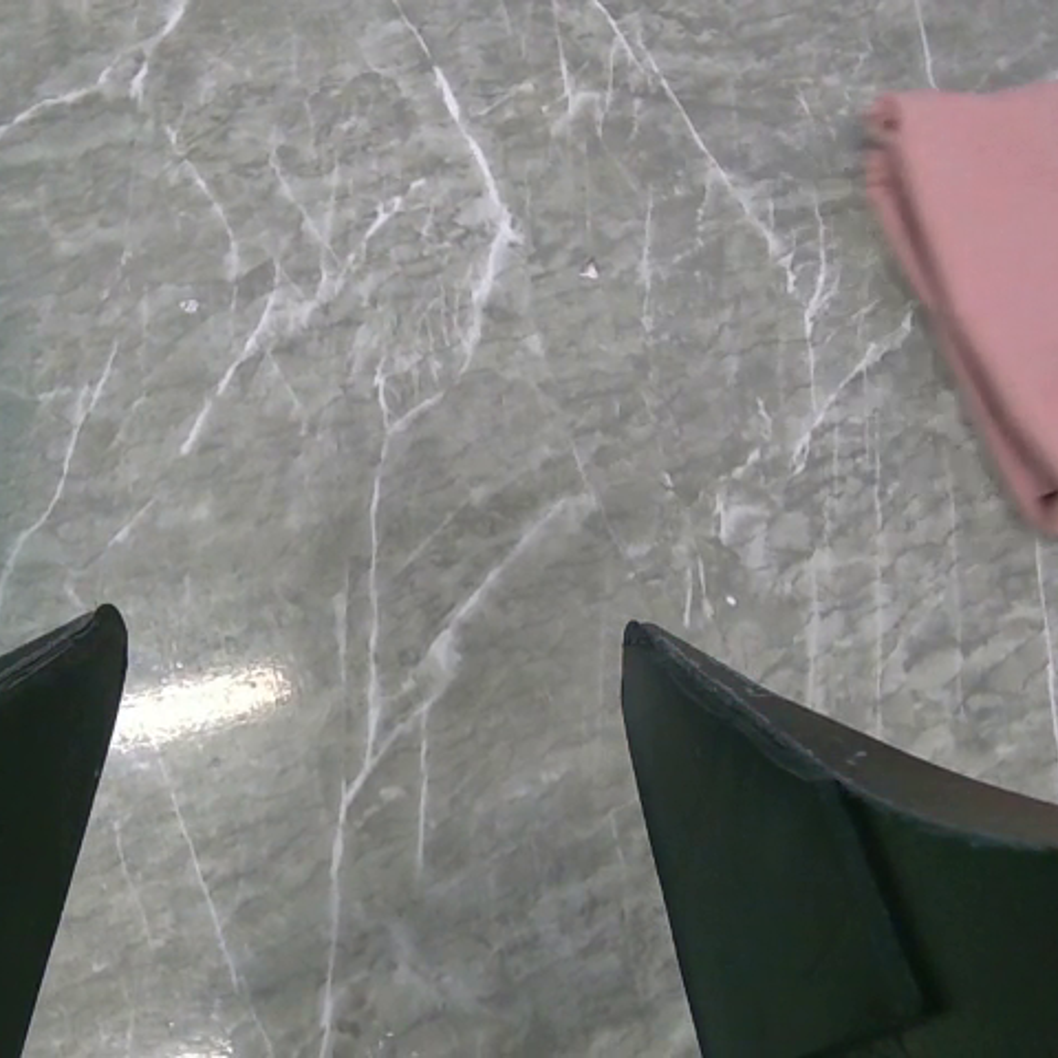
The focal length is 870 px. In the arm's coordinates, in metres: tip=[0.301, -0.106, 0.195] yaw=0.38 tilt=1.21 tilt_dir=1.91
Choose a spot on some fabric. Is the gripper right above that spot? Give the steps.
Fabric: pixel (988, 186)
Where the gripper would land: (336, 738)
Offset right in the image ≈ 0.299 m
Offset up in the image ≈ 0.261 m
Image right, in the arm's axes = (cos(yaw), sin(yaw)) = (cos(0.38), sin(0.38)) = (0.929, 0.371)
Image up, in the arm's axes = (-sin(yaw), cos(yaw)) = (-0.371, 0.929)
Move = offset right × image right + offset up × image up = 0.299 × (0.929, 0.371) + 0.261 × (-0.371, 0.929) = (0.181, 0.353) m
New position = tip + move = (0.301, -0.106) + (0.181, 0.353) = (0.482, 0.247) m
Length of the move = √(0.181² + 0.353²) = 0.397 m
Lined up (within 0.02 m)? 0.397 ≥ 0.02, so no
